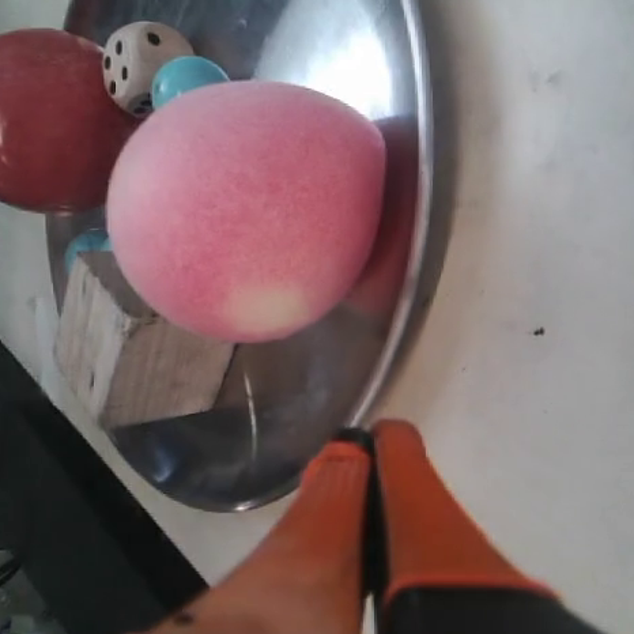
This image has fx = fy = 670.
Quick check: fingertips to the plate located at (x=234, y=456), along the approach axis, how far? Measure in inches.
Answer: about 5.5 in
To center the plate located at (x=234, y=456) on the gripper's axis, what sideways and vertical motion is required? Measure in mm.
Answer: 57 mm left and 87 mm down
